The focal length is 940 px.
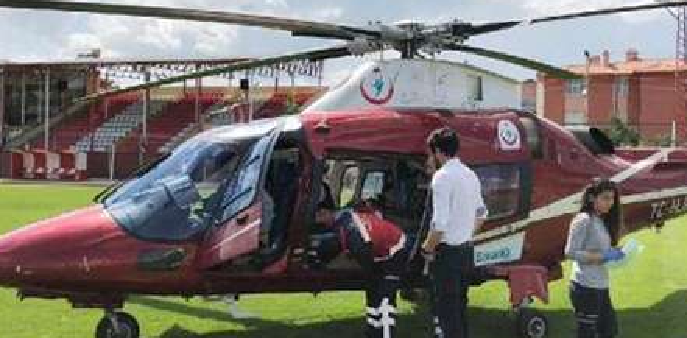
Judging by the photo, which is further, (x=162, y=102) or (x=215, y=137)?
(x=162, y=102)

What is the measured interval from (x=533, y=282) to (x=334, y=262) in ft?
6.09

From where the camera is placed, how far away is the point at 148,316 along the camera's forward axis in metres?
10.00

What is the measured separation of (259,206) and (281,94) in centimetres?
5079

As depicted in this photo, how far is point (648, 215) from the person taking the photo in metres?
10.9

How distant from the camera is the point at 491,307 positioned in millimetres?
10840

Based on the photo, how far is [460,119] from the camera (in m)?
9.31

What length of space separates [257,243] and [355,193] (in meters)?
2.05

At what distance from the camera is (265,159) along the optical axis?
8197mm

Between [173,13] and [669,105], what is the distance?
67664mm

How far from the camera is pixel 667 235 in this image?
61.2 ft

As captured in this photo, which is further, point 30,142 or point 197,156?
point 30,142

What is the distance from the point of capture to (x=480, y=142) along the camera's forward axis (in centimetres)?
925

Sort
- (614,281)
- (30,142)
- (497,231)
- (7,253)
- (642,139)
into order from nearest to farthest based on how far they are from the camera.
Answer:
(7,253) < (497,231) < (614,281) < (642,139) < (30,142)

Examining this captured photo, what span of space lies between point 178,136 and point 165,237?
48825mm

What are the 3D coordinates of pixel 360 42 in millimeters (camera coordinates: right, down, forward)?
(169, -1236, 9253)

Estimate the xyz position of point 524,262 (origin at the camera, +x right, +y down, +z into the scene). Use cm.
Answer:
(186, 96, 963)

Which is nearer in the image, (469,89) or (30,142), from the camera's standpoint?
(469,89)

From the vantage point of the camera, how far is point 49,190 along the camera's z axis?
38.2 m

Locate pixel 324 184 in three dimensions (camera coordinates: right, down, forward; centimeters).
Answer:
(-18, 15, 894)

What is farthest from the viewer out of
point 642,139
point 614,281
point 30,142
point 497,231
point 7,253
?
point 30,142

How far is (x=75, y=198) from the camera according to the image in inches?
1265

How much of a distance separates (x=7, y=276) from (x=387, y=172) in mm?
3702
